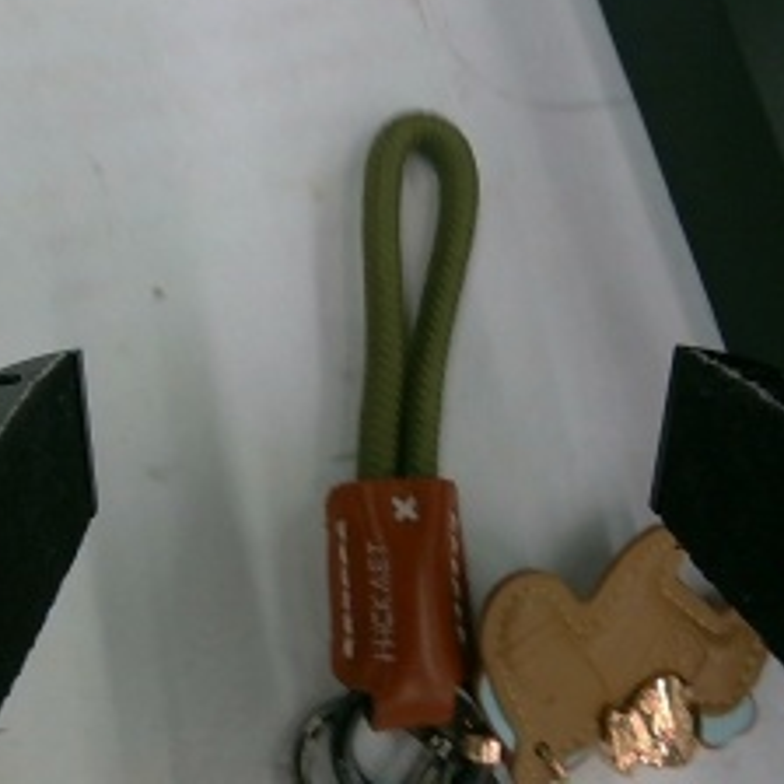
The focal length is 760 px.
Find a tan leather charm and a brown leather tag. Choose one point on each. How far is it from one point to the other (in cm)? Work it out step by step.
Tan leather charm: at (568, 652), depth ≈ 12.3 cm
Brown leather tag: at (400, 586), depth ≈ 11.9 cm
Offset in the image plane ≈ 3.0 cm
Depth offset = 12.3 - 11.9 = 0.4 cm
Straight-line distance = √(offset in the image plane² + depth offset²) = √(3.0² + 0.4²) = 3.0 cm
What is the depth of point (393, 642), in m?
0.118
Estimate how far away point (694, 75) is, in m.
0.133
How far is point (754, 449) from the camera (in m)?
0.082
